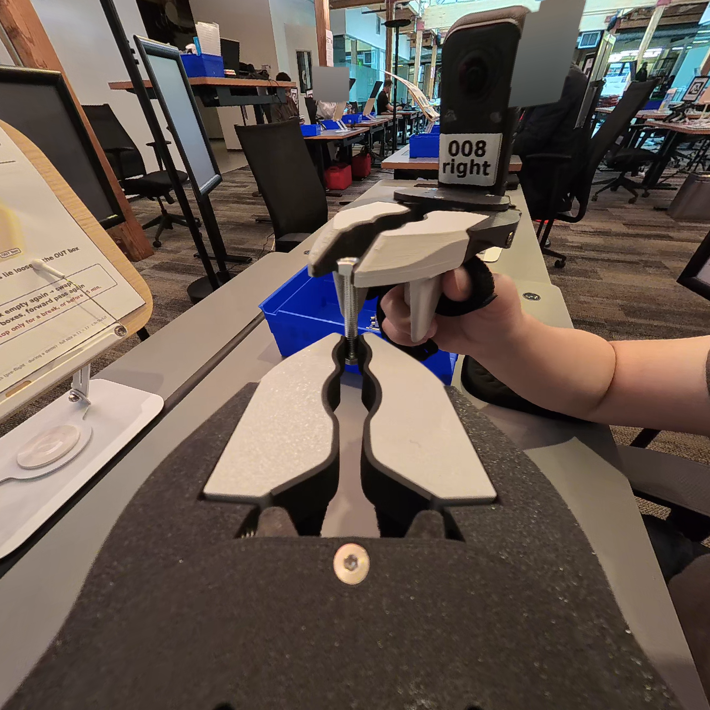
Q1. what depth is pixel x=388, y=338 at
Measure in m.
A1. 0.222m

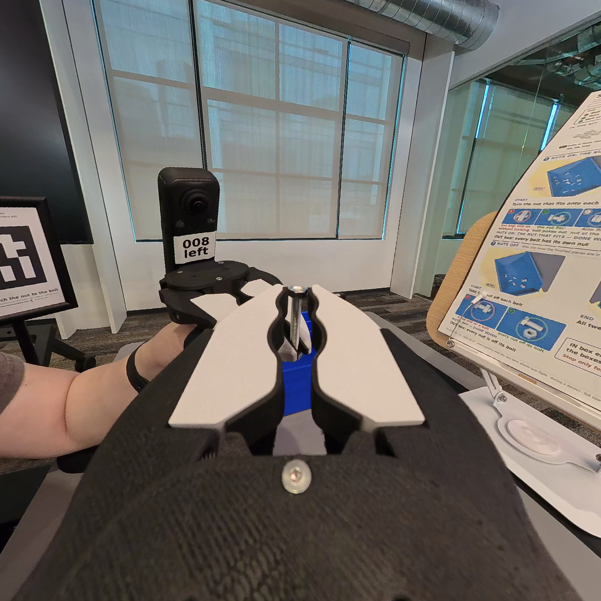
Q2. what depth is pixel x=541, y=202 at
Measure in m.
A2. 0.355m

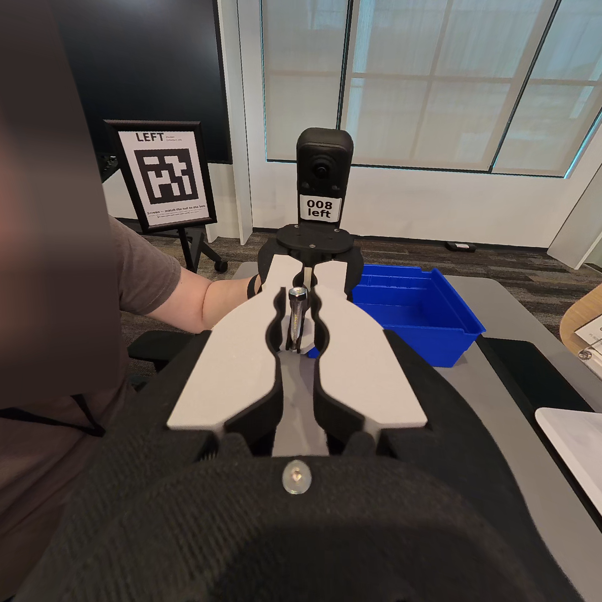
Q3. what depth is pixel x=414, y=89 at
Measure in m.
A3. 2.257m

